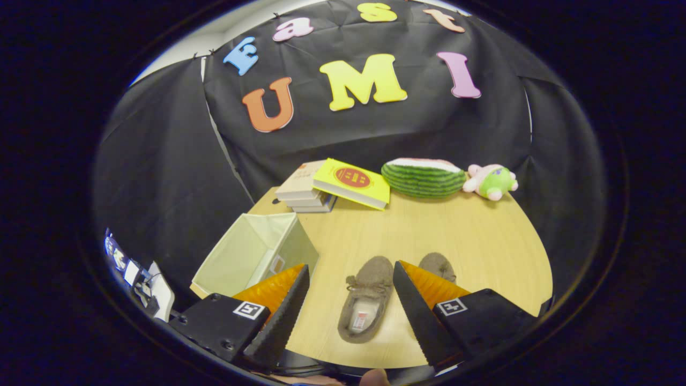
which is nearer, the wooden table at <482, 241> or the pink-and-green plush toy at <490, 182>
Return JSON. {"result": "wooden table"}
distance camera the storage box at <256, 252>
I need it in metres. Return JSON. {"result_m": 0.45}
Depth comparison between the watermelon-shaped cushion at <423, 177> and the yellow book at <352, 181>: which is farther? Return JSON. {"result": "yellow book"}
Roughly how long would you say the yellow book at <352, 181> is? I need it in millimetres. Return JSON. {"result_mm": 272}
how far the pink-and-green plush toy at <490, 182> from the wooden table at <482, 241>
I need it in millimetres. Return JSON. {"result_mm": 238}
